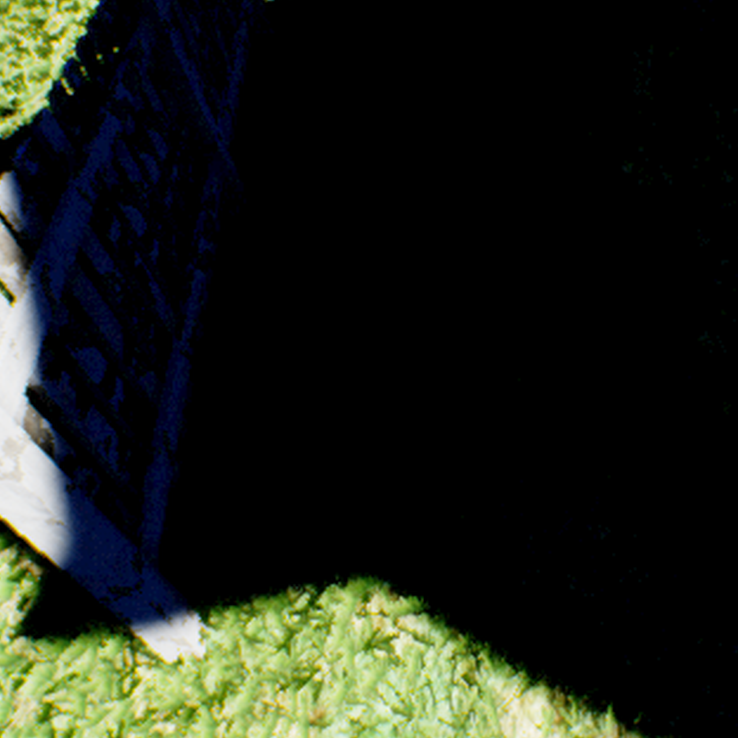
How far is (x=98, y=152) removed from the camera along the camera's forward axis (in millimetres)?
2968

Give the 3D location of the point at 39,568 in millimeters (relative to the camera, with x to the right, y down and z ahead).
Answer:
(-1337, 832, 3397)

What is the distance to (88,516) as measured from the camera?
2288 millimetres

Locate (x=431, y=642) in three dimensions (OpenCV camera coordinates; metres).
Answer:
(0.22, 0.88, 2.45)

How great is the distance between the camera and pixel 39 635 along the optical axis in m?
3.12

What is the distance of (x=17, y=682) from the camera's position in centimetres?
308

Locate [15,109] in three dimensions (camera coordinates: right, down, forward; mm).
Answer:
(-3007, -2271, 7090)

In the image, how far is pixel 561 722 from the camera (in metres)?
2.36

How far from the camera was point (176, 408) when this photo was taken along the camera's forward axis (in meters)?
3.14

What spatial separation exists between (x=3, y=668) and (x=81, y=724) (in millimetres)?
521

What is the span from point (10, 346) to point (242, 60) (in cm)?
392

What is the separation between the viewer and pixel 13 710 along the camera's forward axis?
3.06 meters

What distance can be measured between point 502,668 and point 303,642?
70cm

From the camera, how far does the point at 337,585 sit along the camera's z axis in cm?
281

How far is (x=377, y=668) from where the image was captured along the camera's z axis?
246 centimetres
